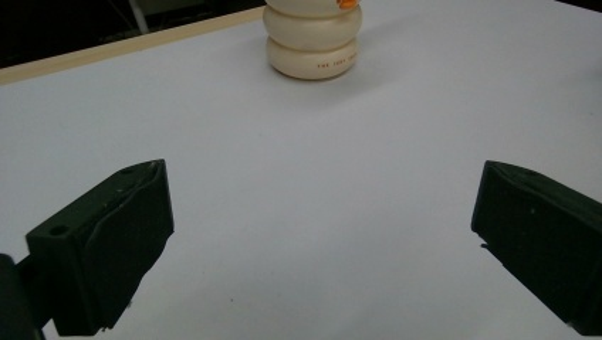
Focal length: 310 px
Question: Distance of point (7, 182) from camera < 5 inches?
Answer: Nope.

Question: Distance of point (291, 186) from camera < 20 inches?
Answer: Yep.

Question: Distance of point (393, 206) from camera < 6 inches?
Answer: Nope.

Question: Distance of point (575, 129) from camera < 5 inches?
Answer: Nope.

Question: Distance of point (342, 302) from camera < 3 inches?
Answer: Nope.

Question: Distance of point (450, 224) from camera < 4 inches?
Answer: Nope.

